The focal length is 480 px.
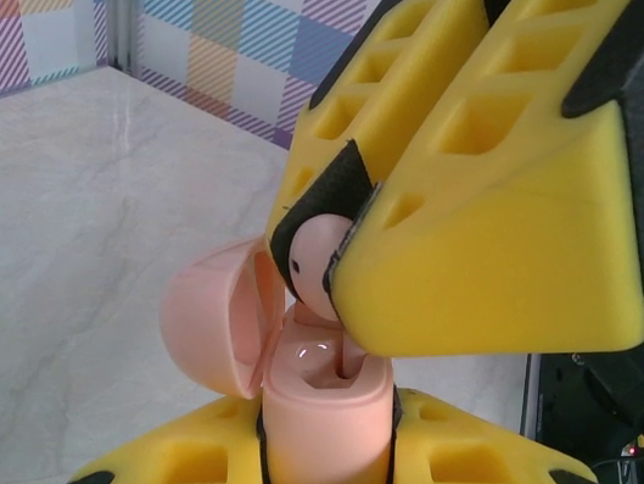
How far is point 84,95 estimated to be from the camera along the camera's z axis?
2.187ft

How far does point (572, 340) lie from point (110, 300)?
1.378 ft

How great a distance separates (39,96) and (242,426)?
706 mm

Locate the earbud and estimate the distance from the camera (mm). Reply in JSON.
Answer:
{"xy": [313, 256], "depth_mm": 71}

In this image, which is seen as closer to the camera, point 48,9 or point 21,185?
point 21,185

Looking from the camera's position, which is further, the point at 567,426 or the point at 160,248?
the point at 160,248

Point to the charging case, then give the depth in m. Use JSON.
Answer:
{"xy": [322, 415], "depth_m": 0.063}

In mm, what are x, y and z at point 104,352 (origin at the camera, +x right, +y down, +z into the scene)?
(-172, 88, 378)

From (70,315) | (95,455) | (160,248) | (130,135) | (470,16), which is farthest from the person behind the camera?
(130,135)

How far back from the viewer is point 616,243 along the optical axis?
0.051 m

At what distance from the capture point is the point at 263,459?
0.069 metres

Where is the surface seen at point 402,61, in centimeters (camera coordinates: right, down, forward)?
(1.4, -3.0, 8.0)

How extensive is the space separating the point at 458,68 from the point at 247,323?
5.7cm

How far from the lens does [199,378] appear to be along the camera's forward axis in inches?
2.78

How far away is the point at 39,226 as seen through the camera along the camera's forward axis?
46.1 centimetres

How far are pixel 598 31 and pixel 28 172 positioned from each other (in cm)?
58.2

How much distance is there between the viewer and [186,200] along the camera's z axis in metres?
0.550

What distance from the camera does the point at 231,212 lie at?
1.815 feet

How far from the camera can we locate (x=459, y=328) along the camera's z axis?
0.062 m
